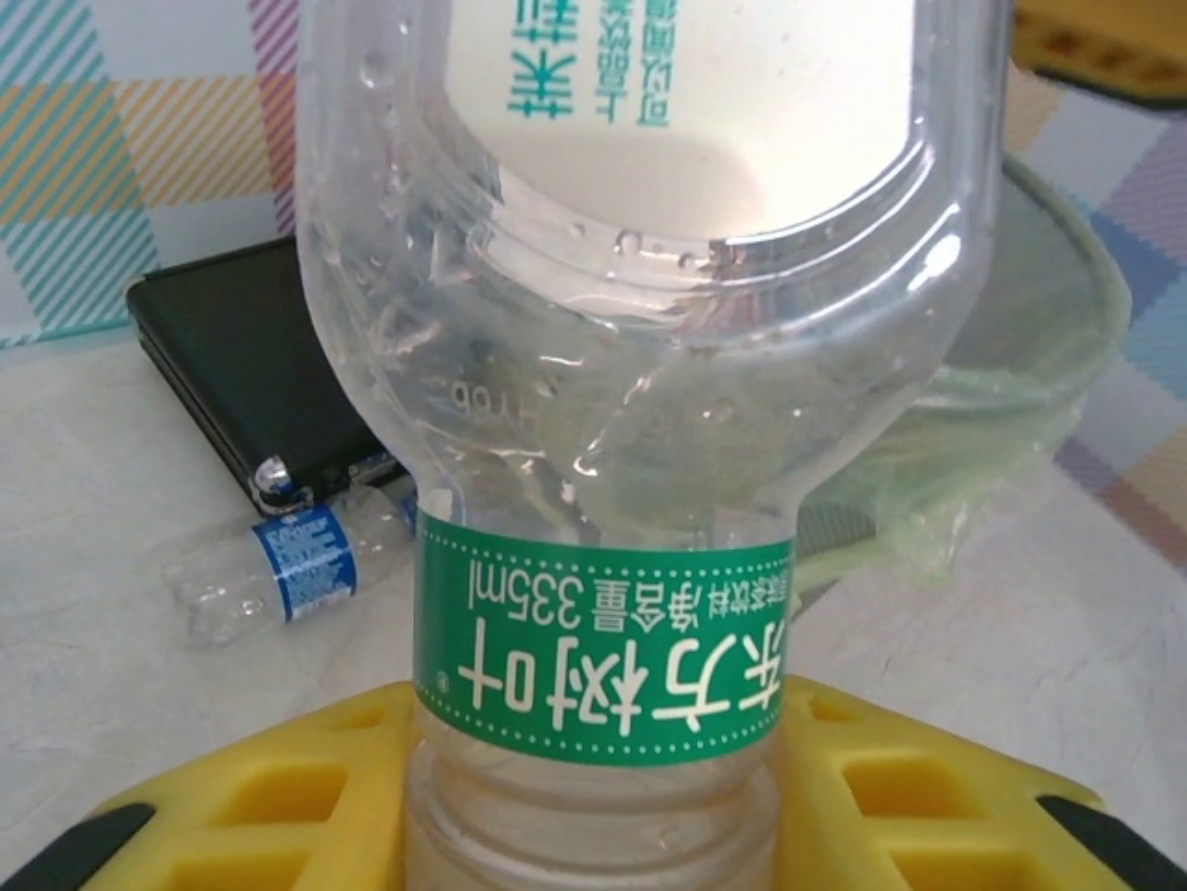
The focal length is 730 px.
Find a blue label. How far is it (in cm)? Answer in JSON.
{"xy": [306, 546], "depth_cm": 39.0}
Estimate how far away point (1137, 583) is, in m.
0.58
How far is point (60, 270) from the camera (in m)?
0.51
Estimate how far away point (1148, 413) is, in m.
0.66
